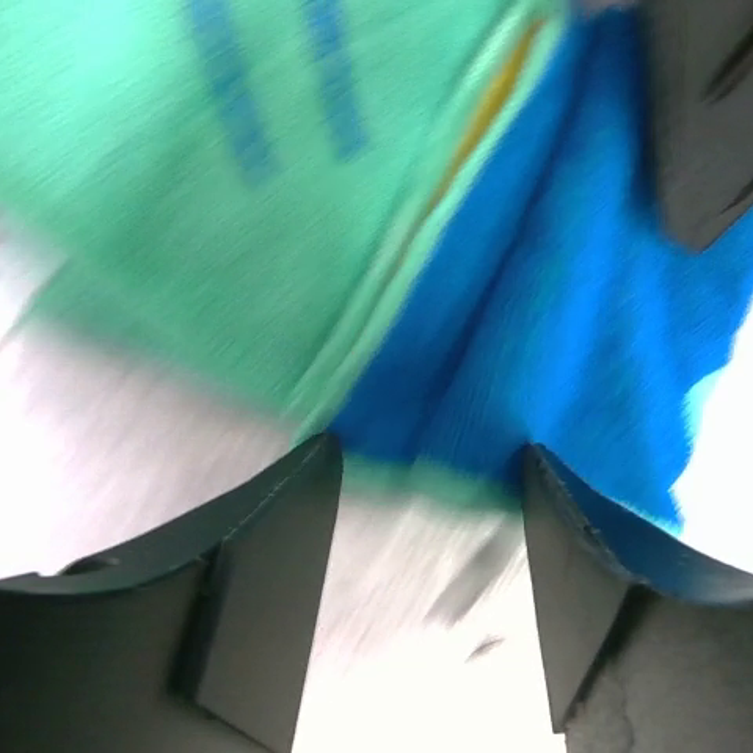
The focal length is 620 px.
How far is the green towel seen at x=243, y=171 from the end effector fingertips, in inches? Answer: About 3.0 inches
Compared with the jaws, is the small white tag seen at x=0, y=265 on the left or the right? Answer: Left
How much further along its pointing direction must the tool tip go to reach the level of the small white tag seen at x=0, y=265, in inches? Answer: About 0.5 inches
